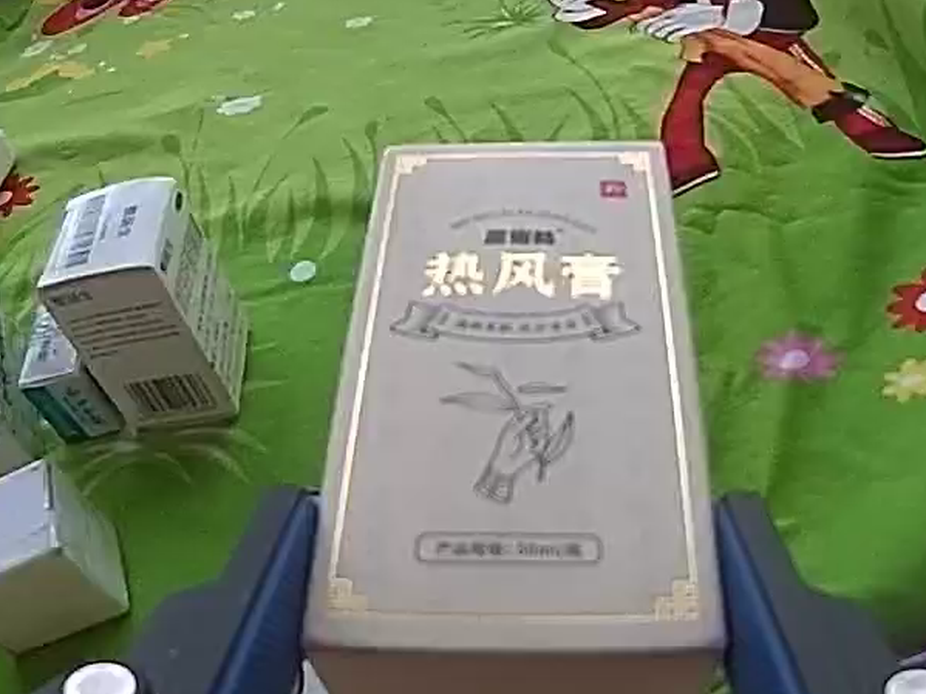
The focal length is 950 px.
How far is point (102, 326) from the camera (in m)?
0.260
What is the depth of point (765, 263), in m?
0.299
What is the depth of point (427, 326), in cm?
14.0
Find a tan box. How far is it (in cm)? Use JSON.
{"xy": [514, 564], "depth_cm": 11.0}
